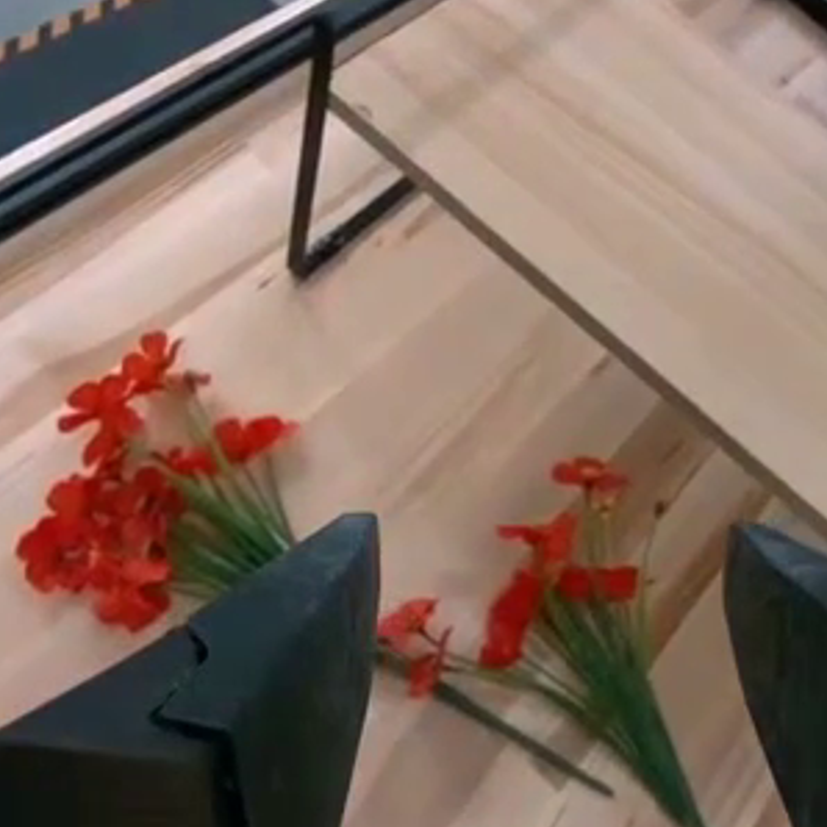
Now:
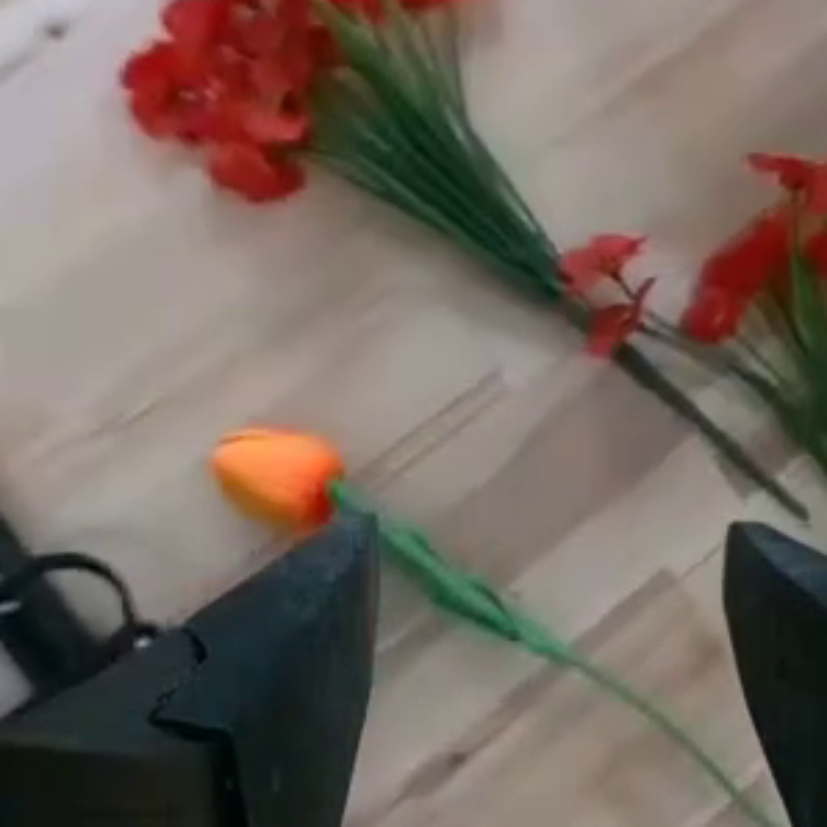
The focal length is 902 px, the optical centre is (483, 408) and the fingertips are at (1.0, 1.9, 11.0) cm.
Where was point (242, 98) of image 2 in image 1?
[116, 550]
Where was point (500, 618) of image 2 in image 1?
out of view
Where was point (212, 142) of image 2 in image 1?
[94, 588]
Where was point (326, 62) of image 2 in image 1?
[176, 512]
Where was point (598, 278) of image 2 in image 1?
[409, 636]
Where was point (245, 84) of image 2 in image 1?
[117, 540]
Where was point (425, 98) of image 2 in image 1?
[254, 524]
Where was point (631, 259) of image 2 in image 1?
[431, 616]
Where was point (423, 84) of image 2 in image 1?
[251, 514]
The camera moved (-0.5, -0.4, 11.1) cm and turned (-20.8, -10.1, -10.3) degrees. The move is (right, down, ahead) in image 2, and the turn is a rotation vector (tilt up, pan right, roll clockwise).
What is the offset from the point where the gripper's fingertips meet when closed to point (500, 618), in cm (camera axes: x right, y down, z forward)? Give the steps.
In image 1: out of view, so can't triangulate
Estimated depth ≈ 32.5 cm
Right of the camera = (x - centre x) · depth / focal length = (500 - 483) · 32.5 / 902 = 0.6 cm
Down from the camera = (y - centre y) · depth / focal length = (618 - 408) · 32.5 / 902 = 7.6 cm
Offset = (right, down, depth) - fingertips = (0.6, 7.6, 32.5) - (1.0, 1.9, 11.0) = (-0.4, 5.7, 21.5) cm
Would the fingertips close on that exact spot? no
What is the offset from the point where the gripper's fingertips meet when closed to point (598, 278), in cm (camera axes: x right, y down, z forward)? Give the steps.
In image 1: (409, 636)
Lens distortion: small
Corrected for the turn = (409, 636) rotated by (20.8, 10.1, 10.3) degrees = (560, 302)
Disparity in x = 560 - 598 = -38 px
Pixels from centre = 560 - 483 = 77 px
Depth = (focal length · move right - pixels from centre · move ahead) / disparity = (902 · (-0.5) - 77 · 11.1) / (-38) = (-451 - 854.7) / (-38) = -1305.7 / (-38) = 34.4 cm
Right of the camera = (x - centre x) · depth / focal length = (598 - 483) · 34.4 / 902 = 4.4 cm
Down from the camera = (y - centre y) · depth / focal length = (278 - 408) · 34.4 / 902 = -5.0 cm
Offset = (right, down, depth) - fingertips = (4.4, -5.0, 34.4) - (1.0, 1.9, 11.0) = (3.4, -6.9, 23.4) cm
Would the fingertips close on that exact spot? no
